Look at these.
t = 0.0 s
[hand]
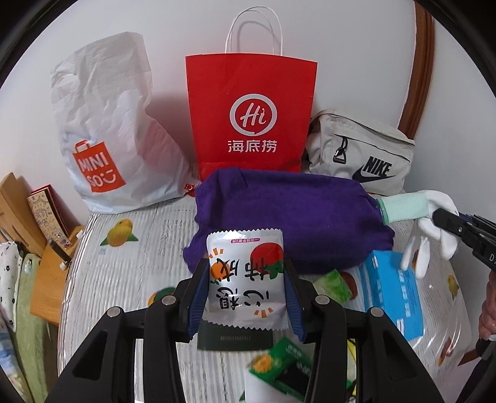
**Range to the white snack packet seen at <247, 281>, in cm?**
10 cm

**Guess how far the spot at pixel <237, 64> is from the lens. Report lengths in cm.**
23 cm

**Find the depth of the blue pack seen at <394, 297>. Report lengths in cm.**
19 cm

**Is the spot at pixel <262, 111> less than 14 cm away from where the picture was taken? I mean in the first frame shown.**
No

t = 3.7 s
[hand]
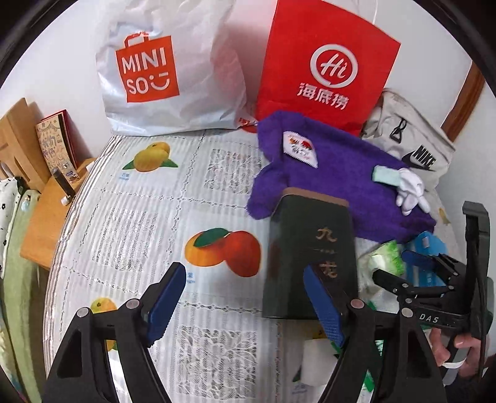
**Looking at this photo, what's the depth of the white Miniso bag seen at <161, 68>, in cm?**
16 cm

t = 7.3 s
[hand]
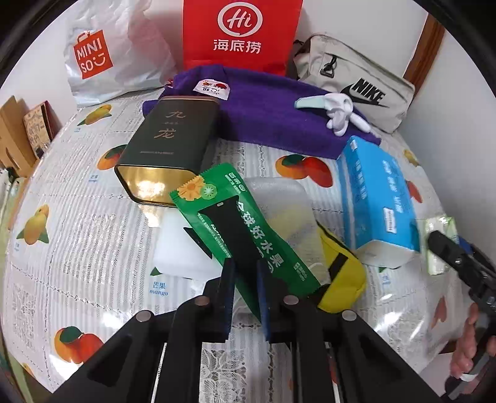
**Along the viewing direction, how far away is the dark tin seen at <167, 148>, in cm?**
14 cm

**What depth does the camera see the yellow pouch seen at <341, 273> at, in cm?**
14 cm

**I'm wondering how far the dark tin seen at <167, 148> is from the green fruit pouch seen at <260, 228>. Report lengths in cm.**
10 cm

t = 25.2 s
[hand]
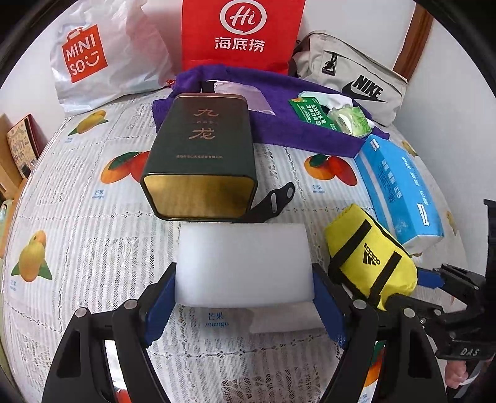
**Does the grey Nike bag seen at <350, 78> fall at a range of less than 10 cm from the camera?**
No

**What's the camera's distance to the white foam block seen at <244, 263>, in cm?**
10 cm

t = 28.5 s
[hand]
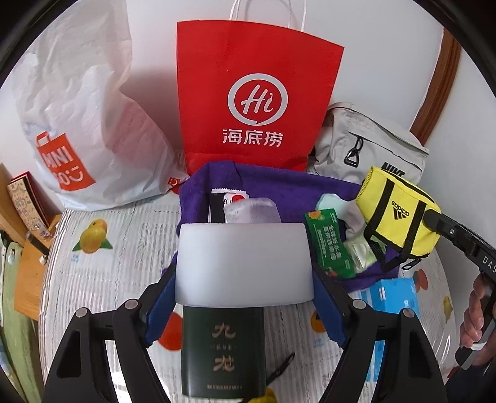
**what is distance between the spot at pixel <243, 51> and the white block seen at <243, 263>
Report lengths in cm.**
24 cm

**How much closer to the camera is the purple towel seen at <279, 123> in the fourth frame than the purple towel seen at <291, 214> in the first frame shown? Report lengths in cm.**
15 cm

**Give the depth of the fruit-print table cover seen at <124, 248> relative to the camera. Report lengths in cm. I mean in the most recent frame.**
24 cm

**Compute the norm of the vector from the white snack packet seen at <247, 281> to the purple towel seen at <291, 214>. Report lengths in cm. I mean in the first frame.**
27 cm

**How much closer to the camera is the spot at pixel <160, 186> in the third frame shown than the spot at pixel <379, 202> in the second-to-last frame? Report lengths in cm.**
4 cm

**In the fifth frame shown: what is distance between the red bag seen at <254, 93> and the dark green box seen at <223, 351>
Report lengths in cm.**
30 cm

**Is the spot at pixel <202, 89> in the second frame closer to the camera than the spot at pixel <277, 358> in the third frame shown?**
No

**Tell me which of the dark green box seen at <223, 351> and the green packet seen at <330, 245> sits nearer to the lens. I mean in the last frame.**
The dark green box

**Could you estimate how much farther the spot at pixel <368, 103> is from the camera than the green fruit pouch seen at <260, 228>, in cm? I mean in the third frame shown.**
19 cm

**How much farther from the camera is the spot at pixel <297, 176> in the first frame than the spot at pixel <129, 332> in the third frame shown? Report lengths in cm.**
34 cm

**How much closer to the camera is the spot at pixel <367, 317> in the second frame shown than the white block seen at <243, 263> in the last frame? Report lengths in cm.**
4 cm

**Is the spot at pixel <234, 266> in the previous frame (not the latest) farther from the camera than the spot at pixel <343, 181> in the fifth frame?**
No

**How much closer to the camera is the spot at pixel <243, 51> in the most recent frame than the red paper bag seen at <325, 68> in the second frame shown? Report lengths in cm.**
5 cm

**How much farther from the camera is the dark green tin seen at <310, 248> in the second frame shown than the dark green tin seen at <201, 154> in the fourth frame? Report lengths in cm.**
3 cm

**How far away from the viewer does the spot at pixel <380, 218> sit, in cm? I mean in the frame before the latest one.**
19 cm

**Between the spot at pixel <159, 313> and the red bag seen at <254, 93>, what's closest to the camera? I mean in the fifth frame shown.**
The spot at pixel <159, 313>

